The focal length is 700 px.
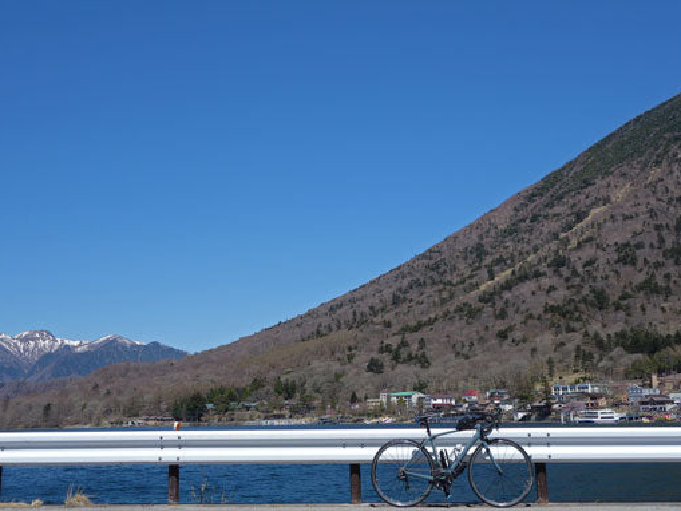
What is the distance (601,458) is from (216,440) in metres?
5.90

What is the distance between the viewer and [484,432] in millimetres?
10515

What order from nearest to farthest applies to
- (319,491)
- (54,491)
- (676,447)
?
(676,447) < (319,491) < (54,491)

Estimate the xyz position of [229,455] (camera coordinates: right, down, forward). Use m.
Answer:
(-1.71, 3.10, 10.87)

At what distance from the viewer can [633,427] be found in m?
10.6

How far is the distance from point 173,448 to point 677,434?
25.7 feet

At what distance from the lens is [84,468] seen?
3876 cm

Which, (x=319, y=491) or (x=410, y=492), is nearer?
(x=410, y=492)

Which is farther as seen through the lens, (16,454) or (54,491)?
(54,491)

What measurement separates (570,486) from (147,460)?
21463 mm

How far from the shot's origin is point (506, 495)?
10.6 metres

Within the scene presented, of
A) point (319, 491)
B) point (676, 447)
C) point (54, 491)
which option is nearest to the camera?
point (676, 447)

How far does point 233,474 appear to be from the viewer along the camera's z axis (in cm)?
3113

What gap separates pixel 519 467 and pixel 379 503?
2.27m

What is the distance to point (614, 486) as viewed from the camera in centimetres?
2796

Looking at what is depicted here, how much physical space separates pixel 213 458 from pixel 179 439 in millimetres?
652

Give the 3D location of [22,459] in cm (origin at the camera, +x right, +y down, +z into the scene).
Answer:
(-498, 321, 1118)

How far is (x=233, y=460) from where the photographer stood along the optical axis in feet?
35.7

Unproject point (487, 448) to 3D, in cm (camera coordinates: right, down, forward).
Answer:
(222, 292, 1043)

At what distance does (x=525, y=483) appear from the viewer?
34.3 feet

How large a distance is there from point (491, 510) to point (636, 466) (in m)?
30.8

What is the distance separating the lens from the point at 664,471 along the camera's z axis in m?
32.5

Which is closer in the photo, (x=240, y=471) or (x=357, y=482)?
(x=357, y=482)
